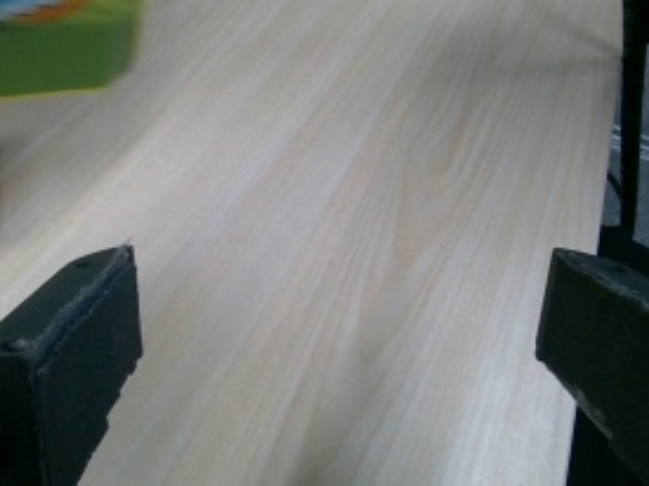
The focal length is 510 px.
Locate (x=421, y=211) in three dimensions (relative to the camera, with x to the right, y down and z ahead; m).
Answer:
(0.039, -0.013, 0.213)

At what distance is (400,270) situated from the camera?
0.194m

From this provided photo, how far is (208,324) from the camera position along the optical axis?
17.2 cm

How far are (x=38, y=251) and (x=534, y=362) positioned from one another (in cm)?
17.9

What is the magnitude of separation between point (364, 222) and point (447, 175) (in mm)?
47

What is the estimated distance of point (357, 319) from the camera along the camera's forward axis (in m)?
0.180

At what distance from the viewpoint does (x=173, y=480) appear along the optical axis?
0.469 ft

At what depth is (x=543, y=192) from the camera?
0.227 m

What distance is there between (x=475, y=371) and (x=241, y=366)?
7.8cm

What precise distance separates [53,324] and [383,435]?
0.383 ft

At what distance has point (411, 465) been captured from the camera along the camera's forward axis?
0.505ft

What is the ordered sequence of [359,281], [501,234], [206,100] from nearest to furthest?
[359,281] → [501,234] → [206,100]

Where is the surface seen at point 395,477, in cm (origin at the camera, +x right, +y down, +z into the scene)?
(2.1, 6.9, 15.2)

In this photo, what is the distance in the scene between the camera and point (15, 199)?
192 millimetres

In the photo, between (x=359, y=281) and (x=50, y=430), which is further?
(x=359, y=281)

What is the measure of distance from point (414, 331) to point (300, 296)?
0.041 m

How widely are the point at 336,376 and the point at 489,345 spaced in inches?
2.18

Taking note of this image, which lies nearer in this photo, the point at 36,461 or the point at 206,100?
the point at 36,461

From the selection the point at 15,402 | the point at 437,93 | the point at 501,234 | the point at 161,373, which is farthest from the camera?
the point at 437,93

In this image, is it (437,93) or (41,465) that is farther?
(437,93)

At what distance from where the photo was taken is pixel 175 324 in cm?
17.0

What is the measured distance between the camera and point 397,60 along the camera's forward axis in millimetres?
272

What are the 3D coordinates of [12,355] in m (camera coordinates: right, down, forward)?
(-0.038, 0.014, 0.060)
